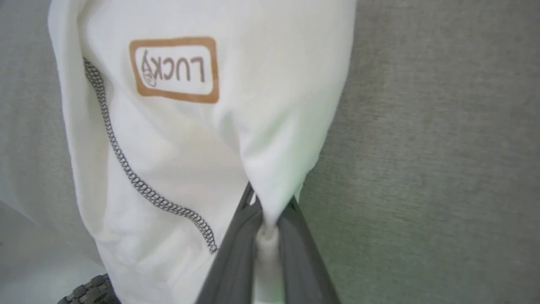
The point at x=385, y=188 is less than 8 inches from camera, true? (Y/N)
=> Y
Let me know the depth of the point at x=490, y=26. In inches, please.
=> about 4.1 inches
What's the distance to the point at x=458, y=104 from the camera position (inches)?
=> about 4.0 inches
